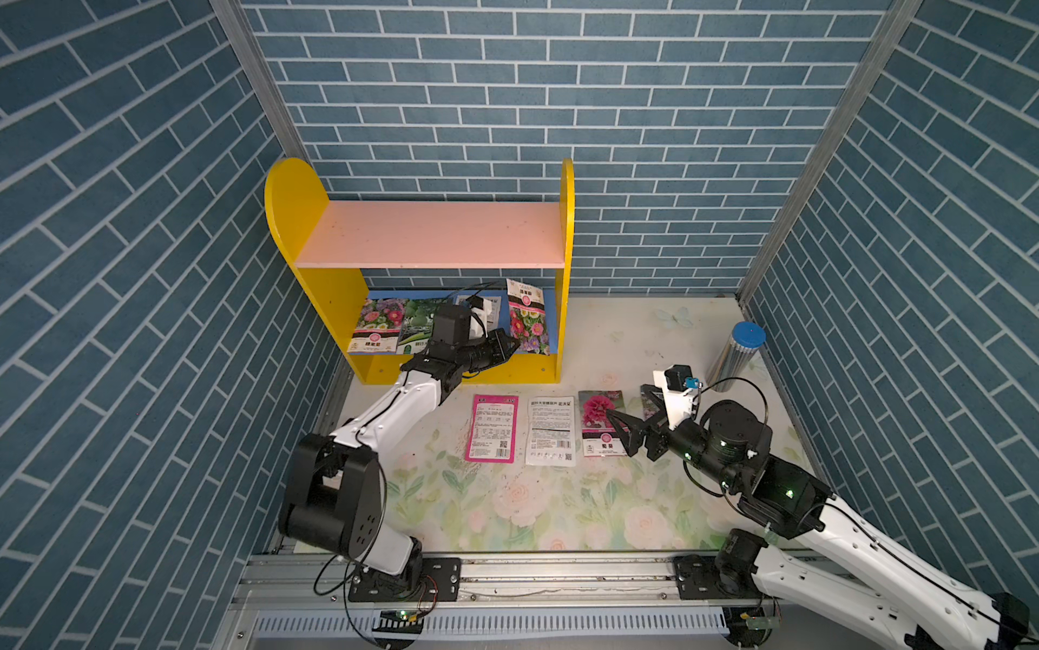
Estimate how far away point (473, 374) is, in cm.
76.2
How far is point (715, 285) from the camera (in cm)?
125.1
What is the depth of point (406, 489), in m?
0.863
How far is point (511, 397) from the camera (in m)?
1.005
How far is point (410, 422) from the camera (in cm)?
55.6
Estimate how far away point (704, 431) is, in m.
0.579
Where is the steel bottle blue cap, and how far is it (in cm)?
(728, 365), 94.7 cm
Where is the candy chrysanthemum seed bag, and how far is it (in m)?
(378, 330), 0.961 m
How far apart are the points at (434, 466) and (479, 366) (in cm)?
30.3
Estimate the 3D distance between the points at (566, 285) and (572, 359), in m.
0.331
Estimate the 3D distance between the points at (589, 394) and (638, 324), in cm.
27.8
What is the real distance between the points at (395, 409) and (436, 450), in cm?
42.0
